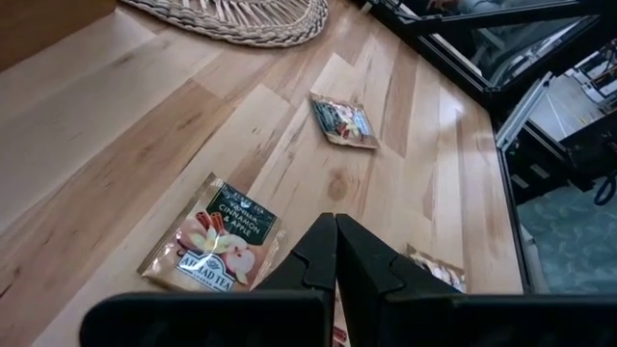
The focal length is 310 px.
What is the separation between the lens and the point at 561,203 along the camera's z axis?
7.055ft

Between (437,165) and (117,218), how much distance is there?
1.127 ft

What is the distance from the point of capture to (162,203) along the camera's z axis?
7.54 inches

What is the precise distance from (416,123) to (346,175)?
18.1 cm

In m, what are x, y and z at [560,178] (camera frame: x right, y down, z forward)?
(0.515, 0.002, 0.637)

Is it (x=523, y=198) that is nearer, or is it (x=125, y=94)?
(x=125, y=94)

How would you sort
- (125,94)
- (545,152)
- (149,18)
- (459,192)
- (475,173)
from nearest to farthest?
(125,94) → (149,18) → (459,192) → (475,173) → (545,152)

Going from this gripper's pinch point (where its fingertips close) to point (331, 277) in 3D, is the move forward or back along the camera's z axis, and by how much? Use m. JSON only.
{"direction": "back", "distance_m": 0.045}

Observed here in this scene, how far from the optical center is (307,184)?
0.26 metres

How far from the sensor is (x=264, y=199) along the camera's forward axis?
231 millimetres

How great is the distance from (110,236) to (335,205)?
16.2 cm

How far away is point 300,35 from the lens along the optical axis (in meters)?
0.37

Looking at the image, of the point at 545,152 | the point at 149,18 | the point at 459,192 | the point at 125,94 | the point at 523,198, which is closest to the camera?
the point at 125,94

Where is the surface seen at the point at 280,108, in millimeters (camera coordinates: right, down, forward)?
(-29, -64, 292)

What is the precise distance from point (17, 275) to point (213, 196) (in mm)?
101

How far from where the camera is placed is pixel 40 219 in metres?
0.16

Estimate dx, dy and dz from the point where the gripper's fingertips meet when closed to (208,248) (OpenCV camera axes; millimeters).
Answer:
(-71, 23, 77)

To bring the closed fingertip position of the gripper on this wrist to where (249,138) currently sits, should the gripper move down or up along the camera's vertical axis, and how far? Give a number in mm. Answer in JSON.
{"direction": "up", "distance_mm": 51}

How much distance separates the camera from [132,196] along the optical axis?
0.18 m

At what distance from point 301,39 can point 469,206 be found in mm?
285

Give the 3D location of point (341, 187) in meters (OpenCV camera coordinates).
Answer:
(0.028, 0.009, 0.280)

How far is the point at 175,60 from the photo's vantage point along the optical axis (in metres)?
0.26

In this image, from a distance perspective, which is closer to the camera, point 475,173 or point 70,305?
point 70,305

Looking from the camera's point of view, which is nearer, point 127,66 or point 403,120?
point 127,66

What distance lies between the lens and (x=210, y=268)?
0.597 ft

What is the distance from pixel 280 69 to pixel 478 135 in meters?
0.36

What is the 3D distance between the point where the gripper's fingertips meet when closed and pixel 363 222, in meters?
0.17
